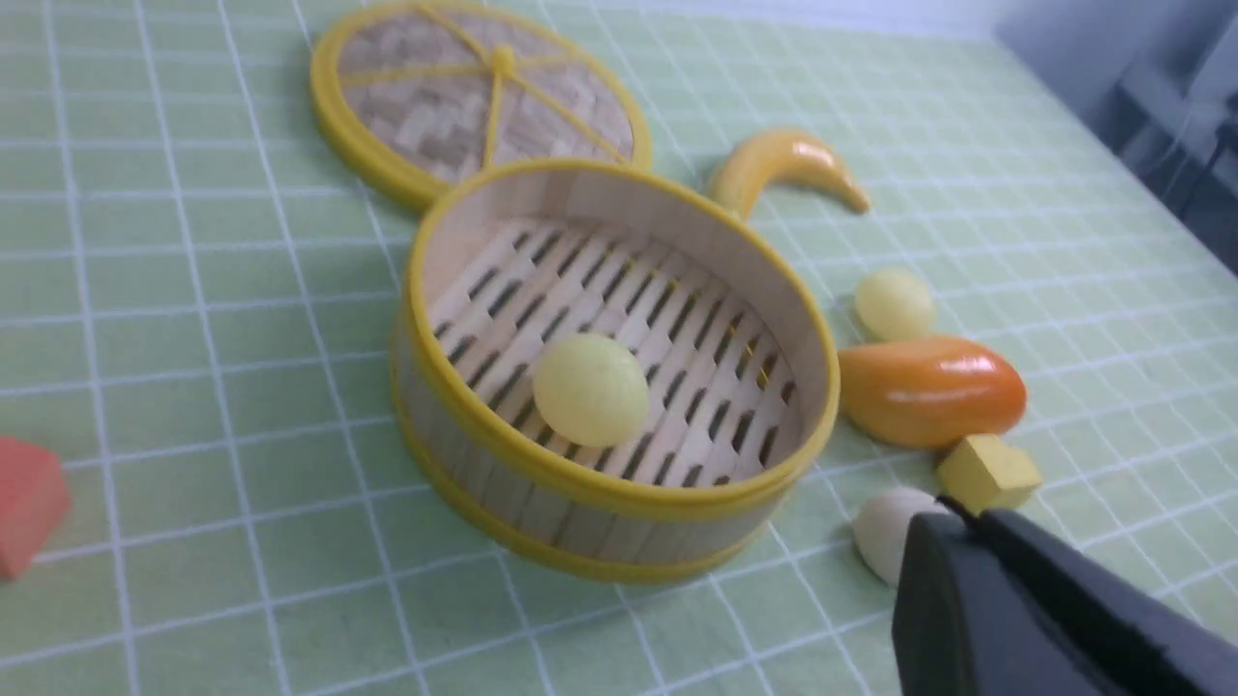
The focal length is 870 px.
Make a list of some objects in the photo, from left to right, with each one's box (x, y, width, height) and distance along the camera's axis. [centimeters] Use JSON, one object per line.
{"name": "red block", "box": [0, 437, 72, 142], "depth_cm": 31.1}
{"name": "round bamboo steamer lid", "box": [311, 3, 340, 207], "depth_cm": 53.3}
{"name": "round bamboo steamer basket", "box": [392, 160, 448, 423], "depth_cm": 48.1}
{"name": "pale green ball", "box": [532, 334, 118, 114], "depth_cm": 39.2}
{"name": "yellow banana", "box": [709, 129, 161, 89], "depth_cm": 64.6}
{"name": "yellow cube", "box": [936, 434, 107, 81], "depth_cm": 49.1}

